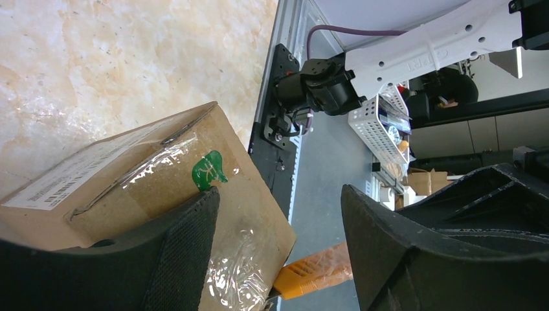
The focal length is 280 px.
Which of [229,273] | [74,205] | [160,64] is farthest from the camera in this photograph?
[160,64]

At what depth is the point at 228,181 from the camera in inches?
6.26

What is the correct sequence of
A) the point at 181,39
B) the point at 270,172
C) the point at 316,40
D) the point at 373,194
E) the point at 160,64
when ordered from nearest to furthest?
the point at 160,64, the point at 181,39, the point at 270,172, the point at 316,40, the point at 373,194

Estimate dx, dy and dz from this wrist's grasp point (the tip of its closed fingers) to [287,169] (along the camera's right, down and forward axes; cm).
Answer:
(1.4, 0.6, 35.5)

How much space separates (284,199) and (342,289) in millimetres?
291

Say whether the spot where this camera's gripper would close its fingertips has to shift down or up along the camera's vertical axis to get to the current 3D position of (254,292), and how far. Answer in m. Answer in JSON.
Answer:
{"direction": "down", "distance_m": 0.062}

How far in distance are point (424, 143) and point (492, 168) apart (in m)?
4.628

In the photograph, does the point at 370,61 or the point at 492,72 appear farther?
the point at 492,72

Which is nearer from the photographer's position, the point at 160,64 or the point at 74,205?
the point at 74,205

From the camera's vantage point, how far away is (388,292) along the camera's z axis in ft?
0.283

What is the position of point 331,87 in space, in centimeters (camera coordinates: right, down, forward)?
(7.7, -10.0, 40.9)

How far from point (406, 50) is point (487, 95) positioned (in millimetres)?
4277

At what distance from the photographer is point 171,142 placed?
12.8 cm

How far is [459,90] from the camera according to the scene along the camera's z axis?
3884 millimetres

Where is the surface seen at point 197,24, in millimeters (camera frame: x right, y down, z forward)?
(-113, -182, 386)

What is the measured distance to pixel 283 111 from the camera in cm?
49.7

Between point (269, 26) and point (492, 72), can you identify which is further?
point (492, 72)

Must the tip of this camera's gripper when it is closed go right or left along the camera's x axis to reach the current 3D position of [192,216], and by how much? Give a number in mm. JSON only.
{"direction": "left", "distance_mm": 34}

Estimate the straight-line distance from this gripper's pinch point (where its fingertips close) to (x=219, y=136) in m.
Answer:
0.046

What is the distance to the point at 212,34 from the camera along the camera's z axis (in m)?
0.406

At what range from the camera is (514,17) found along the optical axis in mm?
305

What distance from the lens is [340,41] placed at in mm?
743

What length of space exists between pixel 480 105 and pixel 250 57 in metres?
4.245

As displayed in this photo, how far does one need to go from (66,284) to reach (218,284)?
10.6cm

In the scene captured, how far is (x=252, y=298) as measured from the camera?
163mm

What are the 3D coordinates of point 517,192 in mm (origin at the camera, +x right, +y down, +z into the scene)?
(138, 21, 160)

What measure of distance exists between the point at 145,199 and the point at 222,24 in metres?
0.380
